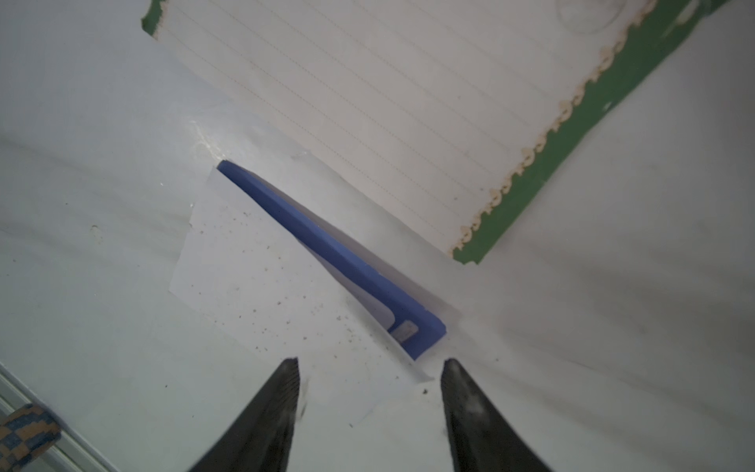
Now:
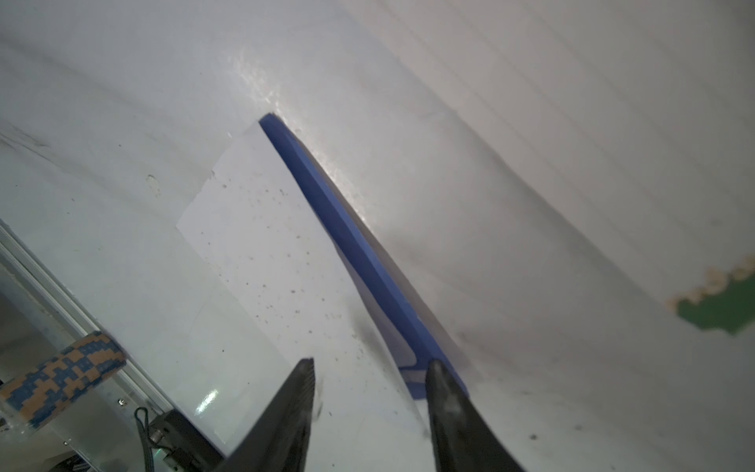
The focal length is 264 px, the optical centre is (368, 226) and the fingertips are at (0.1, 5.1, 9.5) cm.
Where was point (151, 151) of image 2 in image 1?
[95, 204]
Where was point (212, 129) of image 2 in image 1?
[149, 181]
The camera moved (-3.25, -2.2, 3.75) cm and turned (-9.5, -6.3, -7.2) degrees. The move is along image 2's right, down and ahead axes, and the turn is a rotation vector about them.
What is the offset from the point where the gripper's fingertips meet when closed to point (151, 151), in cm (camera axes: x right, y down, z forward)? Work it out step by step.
In image 1: (95, 204)
Lens distortion: small, but non-square pixels can throw off triangulation
Depth by eye ≈ 12.1 cm
Right of the camera ≈ -10.0 cm
Down from the camera ≈ -3.2 cm
From the fingertips = (right, down, depth) − fingertips = (-10.0, -3.2, 12.1) − (0.1, 5.1, 9.5) = (-10.1, -8.3, 2.6) cm
Between the fingers? no
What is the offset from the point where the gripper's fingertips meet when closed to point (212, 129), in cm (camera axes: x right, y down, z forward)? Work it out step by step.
In image 1: (149, 181)
Lens distortion: small
With the camera's turn undone = (149, 181) rotated by (9.5, 6.3, 7.2) degrees = (194, 115)
Disparity in x = 194 − 212 = -18 px
Pixels from centre = 194 − 368 = -174 px
Depth = (focal length × move right − pixels from centre × move ahead) ÷ disparity = (264 × (-3.25) − (-174) × 3.75) ÷ (-18) = (-858 − (-652.5)) ÷ (-18) = -205.5 ÷ (-18) = 11.4 cm
Right of the camera ≈ -6.7 cm
Down from the camera ≈ -3.9 cm
From the fingertips = (right, down, depth) − fingertips = (-6.7, -3.9, 11.4) − (0.1, 5.1, 9.5) = (-6.8, -9.0, 1.9) cm
Between the fingers? no
